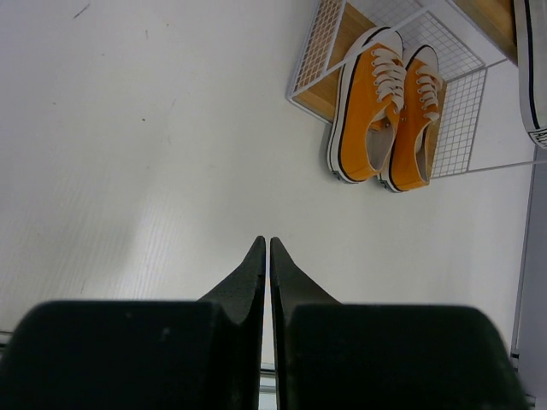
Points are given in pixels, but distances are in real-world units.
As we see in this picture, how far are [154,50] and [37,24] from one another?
0.357 ft

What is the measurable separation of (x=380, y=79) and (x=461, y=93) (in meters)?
0.268

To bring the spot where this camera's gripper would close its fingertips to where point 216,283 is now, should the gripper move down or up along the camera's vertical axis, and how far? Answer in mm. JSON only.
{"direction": "down", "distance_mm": 72}

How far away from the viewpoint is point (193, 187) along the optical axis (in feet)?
1.277

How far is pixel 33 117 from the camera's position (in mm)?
319

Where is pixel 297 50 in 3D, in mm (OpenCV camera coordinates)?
(33, -218, 467)

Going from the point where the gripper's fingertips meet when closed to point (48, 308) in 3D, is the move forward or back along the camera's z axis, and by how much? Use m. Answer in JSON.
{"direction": "back", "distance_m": 0.115}

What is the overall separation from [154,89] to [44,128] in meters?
0.117

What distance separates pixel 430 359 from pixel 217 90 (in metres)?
0.417

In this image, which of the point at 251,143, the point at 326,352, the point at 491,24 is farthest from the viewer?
the point at 251,143

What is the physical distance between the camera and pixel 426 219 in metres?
0.579

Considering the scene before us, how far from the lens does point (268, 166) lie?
43.7 centimetres

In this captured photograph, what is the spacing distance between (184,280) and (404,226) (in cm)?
36.4

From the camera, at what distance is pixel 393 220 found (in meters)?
0.540

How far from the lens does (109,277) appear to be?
13.54 inches

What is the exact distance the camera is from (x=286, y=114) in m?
0.454

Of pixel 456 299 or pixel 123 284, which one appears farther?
pixel 456 299

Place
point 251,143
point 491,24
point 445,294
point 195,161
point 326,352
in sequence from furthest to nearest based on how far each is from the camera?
point 445,294 → point 251,143 → point 195,161 → point 491,24 → point 326,352

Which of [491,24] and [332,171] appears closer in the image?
[491,24]

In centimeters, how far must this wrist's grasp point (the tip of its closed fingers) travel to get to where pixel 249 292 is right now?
6.1

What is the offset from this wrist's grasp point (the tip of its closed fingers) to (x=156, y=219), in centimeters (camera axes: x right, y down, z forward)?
(-12.6, -0.4, 21.9)

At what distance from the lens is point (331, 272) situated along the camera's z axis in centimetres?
47.8

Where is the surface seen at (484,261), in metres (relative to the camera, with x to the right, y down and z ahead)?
(0.415, 0.109, 0.657)

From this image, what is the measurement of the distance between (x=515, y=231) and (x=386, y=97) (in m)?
0.512

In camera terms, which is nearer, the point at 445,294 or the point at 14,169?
the point at 14,169

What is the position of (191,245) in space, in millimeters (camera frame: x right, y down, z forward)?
(-96, 45, 385)

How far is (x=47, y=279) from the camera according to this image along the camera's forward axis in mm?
318
